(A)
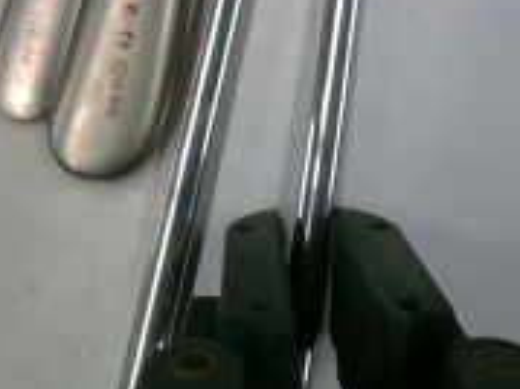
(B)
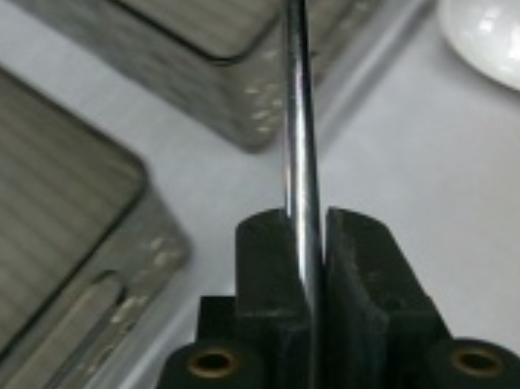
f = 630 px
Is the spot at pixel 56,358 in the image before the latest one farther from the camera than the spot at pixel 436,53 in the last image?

no

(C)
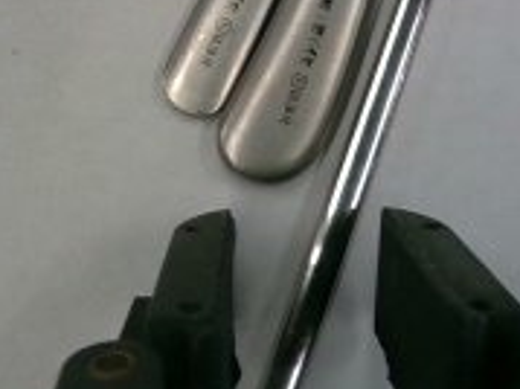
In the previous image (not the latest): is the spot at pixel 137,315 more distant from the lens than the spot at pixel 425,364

yes

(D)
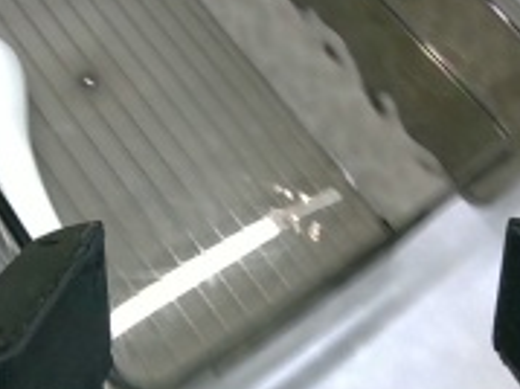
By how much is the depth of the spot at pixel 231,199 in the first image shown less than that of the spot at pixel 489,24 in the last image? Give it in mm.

141 millimetres

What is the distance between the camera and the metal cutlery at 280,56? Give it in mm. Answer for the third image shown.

approximately 116 millimetres

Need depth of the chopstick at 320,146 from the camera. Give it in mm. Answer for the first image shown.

approximately 110 millimetres

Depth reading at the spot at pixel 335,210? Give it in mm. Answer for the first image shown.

approximately 103 millimetres

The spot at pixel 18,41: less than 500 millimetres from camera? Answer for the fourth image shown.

yes

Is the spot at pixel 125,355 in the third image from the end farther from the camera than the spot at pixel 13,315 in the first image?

yes

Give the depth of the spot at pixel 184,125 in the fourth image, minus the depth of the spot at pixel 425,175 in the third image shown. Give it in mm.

146 millimetres

